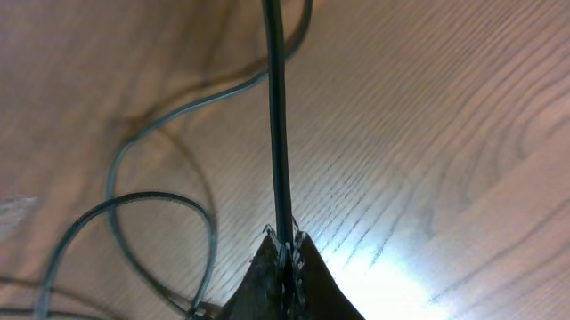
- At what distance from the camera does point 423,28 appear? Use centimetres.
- 19.2 cm.
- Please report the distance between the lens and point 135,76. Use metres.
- 0.191 m.
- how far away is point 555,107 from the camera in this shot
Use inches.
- 8.0 in.
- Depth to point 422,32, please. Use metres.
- 0.192 m.
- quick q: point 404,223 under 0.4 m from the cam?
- Yes.
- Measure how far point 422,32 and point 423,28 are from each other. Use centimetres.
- 0.3 cm.
